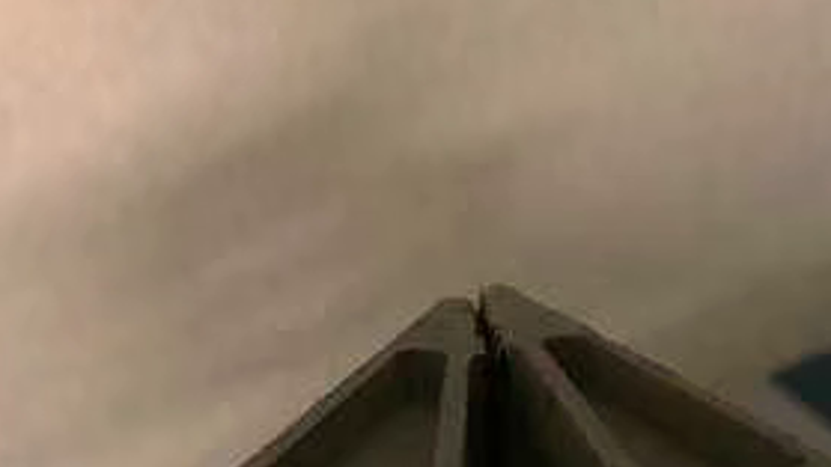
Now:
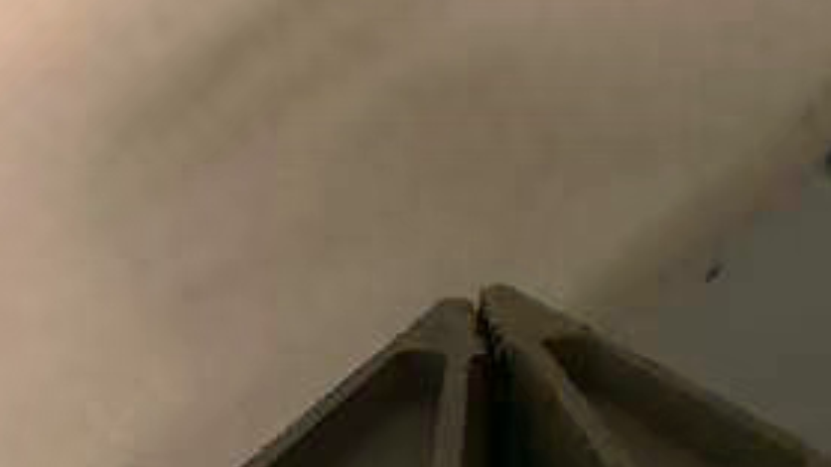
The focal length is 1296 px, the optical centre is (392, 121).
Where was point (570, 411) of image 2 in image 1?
on the gripper
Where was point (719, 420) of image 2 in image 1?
on the gripper
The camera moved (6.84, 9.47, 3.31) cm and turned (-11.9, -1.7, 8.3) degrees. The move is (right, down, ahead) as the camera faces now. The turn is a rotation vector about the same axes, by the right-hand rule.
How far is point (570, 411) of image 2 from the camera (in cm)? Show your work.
Match in image 1: it moves with the camera, so can't triangulate
Estimated depth ≈ 10.1 cm
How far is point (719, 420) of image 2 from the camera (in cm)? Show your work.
Match in image 1: it moves with the camera, so can't triangulate
Estimated depth ≈ 9.9 cm
